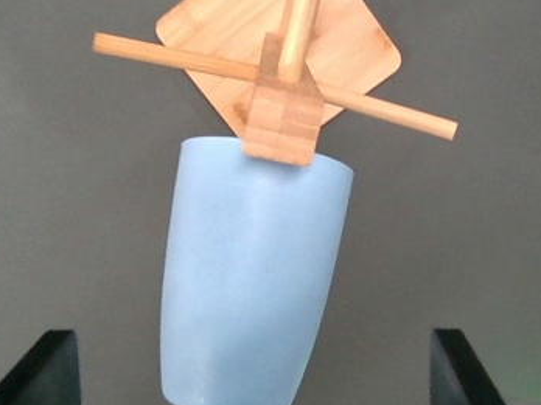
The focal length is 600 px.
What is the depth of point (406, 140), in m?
0.558
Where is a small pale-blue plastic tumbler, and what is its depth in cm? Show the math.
Location: (255, 228)
Edge pixels: (165, 267), (325, 297)
Apparent size = √((325 - 165)² + (297 - 267)²) = 163 px
Physical size ≈ 6.7 cm
Depth = focal length · physical size / apparent size = 600 · 6.7 / 163 = 24.7 cm
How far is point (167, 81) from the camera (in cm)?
54.4
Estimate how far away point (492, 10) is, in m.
0.534
